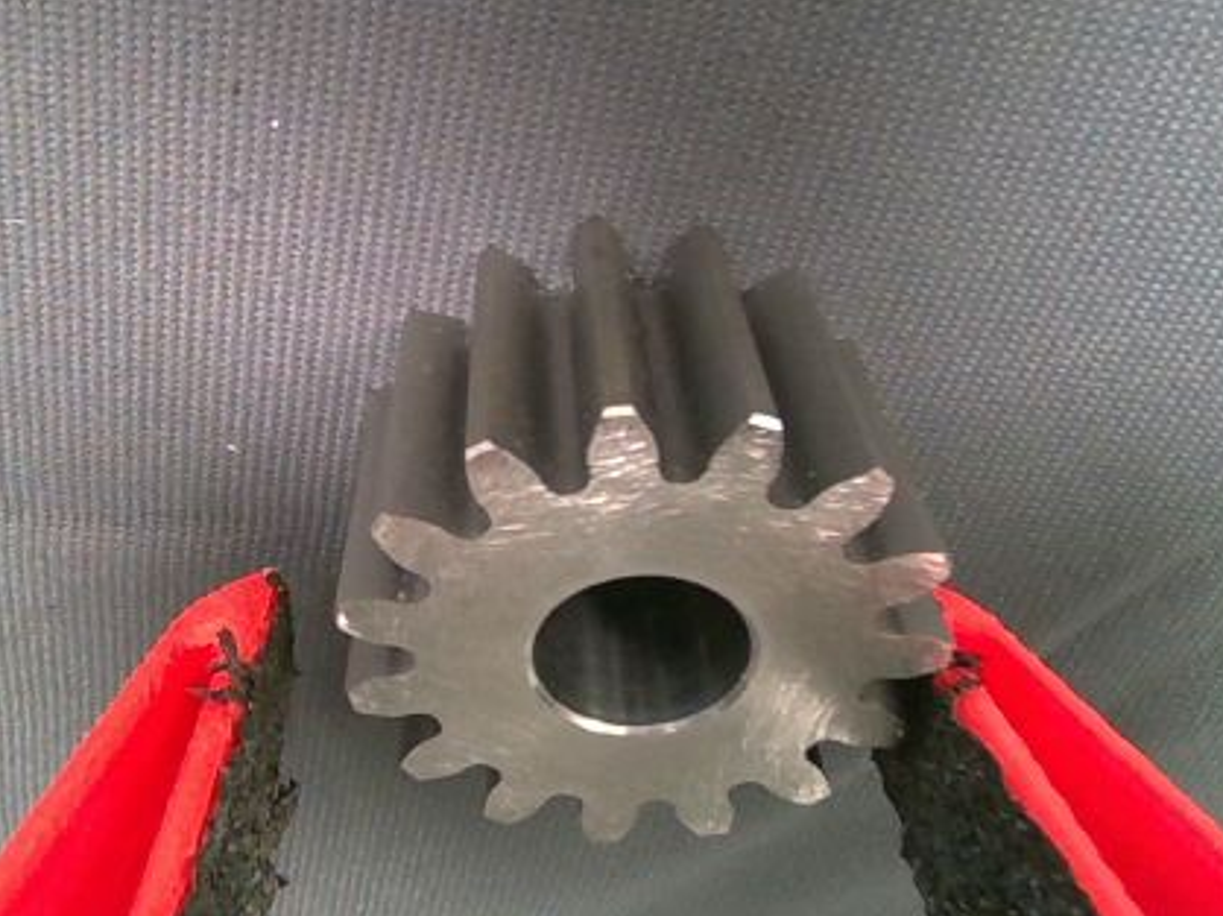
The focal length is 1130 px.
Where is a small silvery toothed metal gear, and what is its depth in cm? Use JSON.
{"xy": [645, 563], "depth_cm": 7.1}
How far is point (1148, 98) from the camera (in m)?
0.08
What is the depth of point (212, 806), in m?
0.07
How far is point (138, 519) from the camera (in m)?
0.10
